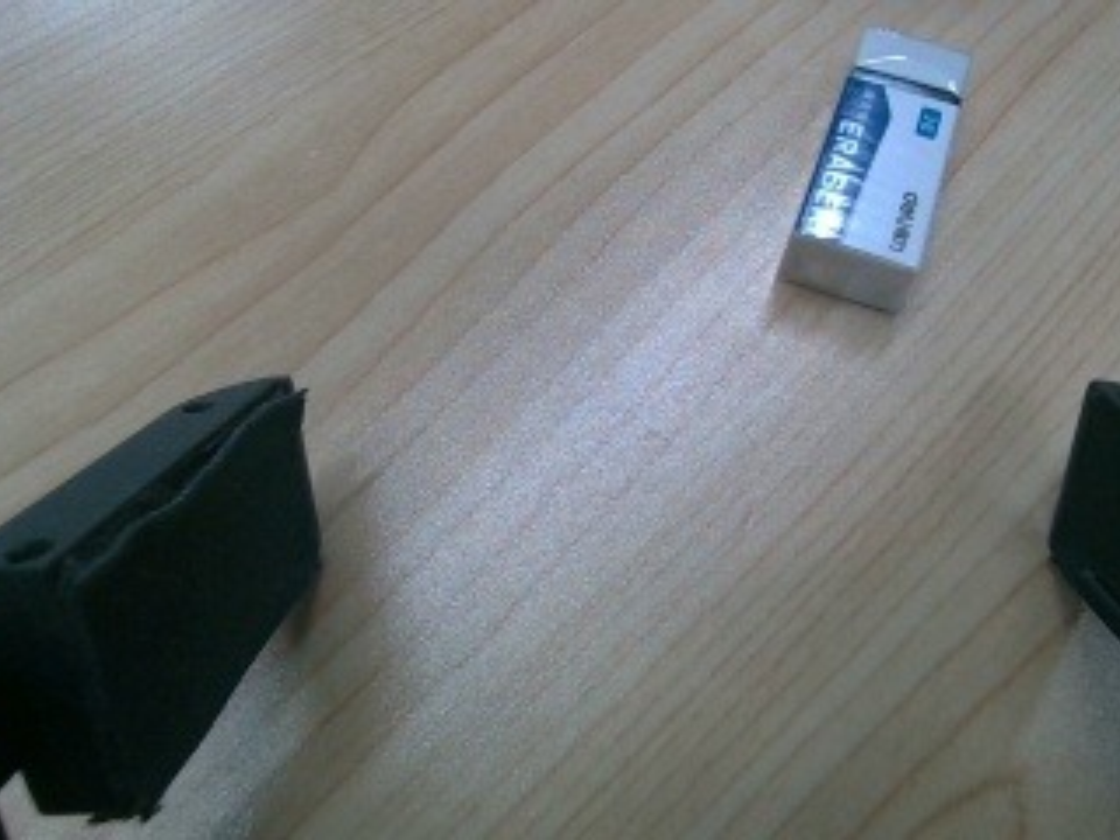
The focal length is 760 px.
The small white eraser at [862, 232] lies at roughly 101 millimeters from the camera.
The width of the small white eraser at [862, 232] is 17 millimeters.
